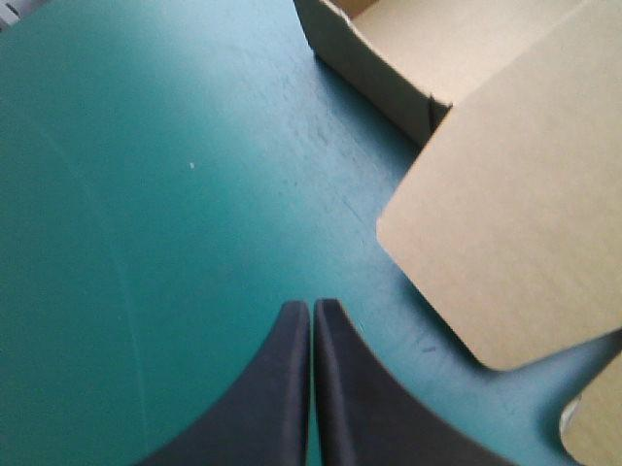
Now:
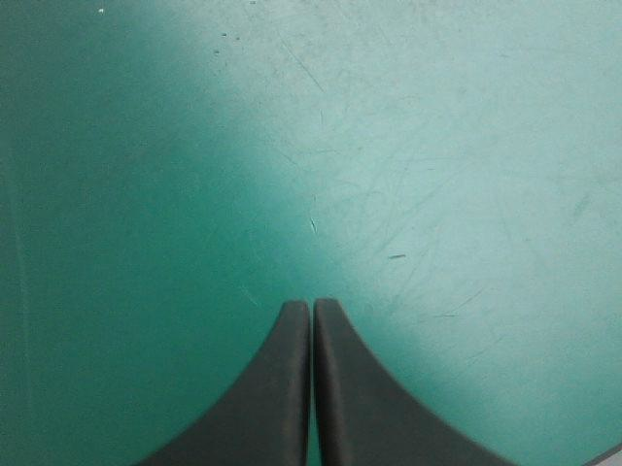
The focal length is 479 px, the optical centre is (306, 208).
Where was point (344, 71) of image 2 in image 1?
[377, 206]
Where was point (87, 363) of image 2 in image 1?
hidden
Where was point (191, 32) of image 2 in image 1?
[261, 180]
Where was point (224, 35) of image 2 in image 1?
[285, 182]
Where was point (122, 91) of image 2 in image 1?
[211, 226]
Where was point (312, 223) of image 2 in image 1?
[361, 325]
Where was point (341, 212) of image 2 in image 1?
[383, 315]
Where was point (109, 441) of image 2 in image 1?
out of view
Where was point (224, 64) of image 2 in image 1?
[287, 203]
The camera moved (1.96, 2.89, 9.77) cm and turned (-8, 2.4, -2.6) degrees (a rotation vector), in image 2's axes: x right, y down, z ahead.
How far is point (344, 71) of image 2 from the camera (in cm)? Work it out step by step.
Match in image 1: (377, 206)
Lens distortion: small
Corrected for the turn = (377, 206) rotated by (8, -2.4, 2.6) degrees = (359, 142)
Disparity in y = 142 - 71 = 71 px
Pixels from centre = 142 - 208 = -66 px
Depth = (focal length × move down - pixels from centre × move ahead) / disparity = (479 × 2.89 - (-66) × 9.77) / 71 = (1384.31 - (-644.82)) / 71 = 2029.13 / 71 = 28.6 cm
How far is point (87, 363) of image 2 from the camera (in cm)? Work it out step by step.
Match in image 1: hidden, so can't triangulate
Estimated depth ≈ 27.1 cm
